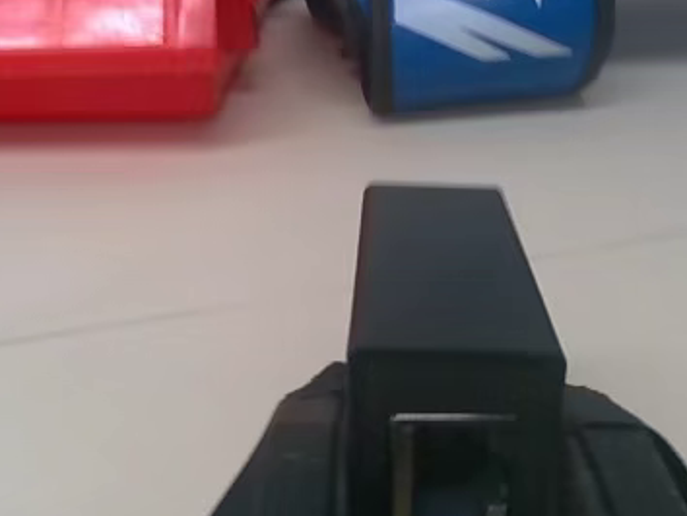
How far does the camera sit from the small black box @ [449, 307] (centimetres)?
Depth: 7.6 centimeters.

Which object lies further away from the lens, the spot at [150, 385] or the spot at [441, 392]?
The farther one is the spot at [150, 385].

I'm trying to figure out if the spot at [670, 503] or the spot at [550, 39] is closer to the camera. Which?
Looks like the spot at [670, 503].

